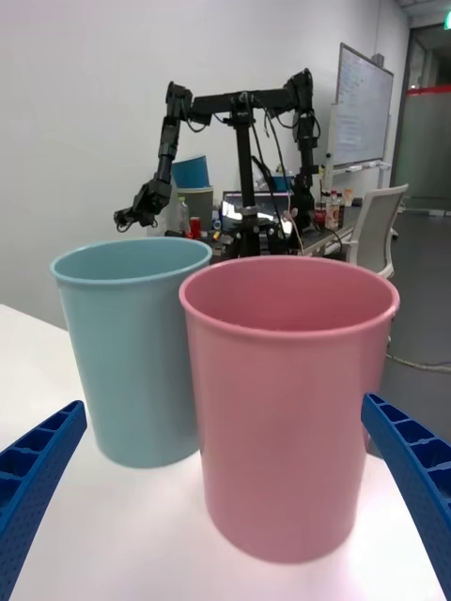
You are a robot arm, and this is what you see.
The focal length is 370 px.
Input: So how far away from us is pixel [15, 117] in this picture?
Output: approx. 4.3 feet
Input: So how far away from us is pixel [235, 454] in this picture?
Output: approx. 0.9 feet
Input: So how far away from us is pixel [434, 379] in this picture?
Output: approx. 6.4 feet
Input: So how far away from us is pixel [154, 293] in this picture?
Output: approx. 1.1 feet
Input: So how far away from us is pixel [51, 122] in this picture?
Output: approx. 4.7 feet
